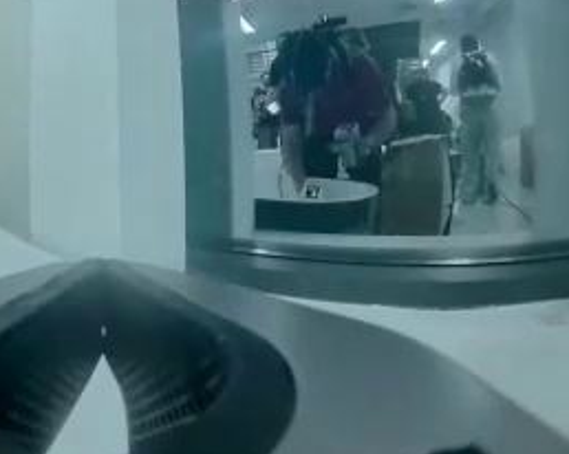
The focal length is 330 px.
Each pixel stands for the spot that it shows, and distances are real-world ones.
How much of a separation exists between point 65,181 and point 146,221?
142 mm

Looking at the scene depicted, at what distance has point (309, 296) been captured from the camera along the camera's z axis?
682 millimetres

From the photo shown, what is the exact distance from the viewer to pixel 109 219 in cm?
42.9

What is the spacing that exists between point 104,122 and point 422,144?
0.61 m

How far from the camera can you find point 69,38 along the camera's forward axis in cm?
36.8

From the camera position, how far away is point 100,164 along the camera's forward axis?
1.347ft

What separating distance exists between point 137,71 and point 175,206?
0.829ft

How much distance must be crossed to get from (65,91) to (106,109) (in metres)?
0.09

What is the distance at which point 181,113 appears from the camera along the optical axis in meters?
0.57

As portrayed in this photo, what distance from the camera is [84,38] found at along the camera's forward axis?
0.36 meters

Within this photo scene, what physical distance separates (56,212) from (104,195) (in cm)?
10.8

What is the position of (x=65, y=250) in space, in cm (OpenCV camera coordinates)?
(-32.2, 5.8, 45.6)

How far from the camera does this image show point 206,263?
72.2 centimetres

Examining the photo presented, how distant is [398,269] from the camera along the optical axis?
2.252 ft

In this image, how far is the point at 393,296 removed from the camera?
654mm

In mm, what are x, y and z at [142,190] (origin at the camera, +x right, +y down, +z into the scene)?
(-203, -46, 471)

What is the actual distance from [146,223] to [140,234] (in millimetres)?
23

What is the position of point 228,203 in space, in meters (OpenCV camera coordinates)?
(-0.136, -0.055, 0.865)
